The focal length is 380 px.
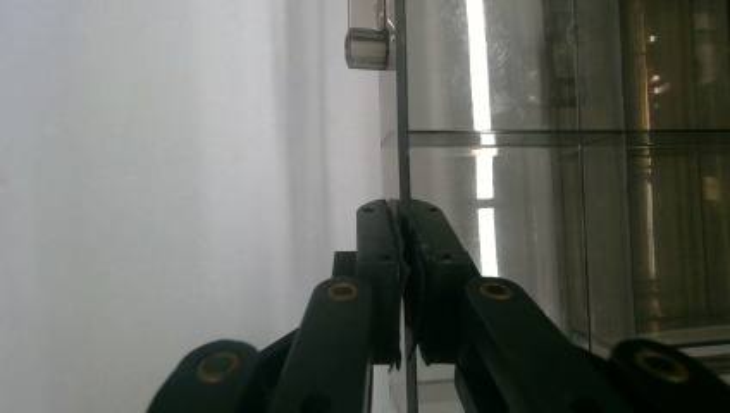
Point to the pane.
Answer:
[400, 129]

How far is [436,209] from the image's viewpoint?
3.84 inches

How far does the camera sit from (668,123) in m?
0.165

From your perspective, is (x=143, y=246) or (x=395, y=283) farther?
(x=143, y=246)

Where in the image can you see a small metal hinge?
(371, 38)

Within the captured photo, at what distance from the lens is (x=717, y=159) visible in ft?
0.558

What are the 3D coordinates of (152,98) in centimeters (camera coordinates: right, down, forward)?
(-8.2, -4.1, 14.4)

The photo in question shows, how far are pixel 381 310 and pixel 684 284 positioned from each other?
16.8 centimetres

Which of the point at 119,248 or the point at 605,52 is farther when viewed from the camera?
the point at 605,52

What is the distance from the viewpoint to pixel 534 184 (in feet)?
0.529

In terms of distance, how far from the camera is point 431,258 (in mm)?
75

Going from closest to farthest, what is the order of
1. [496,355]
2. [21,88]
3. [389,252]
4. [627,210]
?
[496,355], [389,252], [21,88], [627,210]

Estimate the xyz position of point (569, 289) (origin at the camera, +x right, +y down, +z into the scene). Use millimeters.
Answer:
(89, 36, 161)

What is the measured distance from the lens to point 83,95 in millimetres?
141

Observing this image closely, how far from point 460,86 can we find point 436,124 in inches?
0.77

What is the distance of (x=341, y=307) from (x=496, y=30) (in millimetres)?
147

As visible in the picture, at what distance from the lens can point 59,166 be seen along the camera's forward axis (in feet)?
0.457

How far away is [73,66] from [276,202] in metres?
0.091

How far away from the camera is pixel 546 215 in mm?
162
